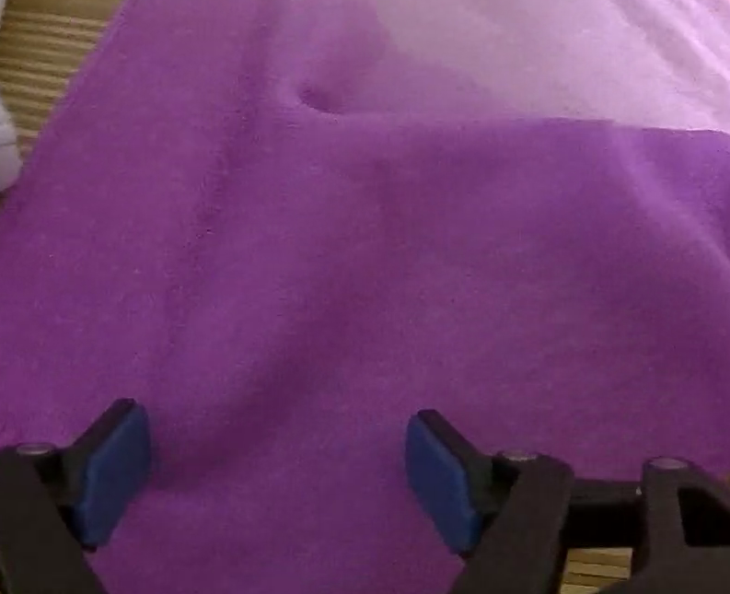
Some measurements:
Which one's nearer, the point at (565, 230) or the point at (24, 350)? The point at (24, 350)
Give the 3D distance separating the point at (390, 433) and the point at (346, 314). About 0.031 m
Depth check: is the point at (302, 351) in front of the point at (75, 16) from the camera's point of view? Yep
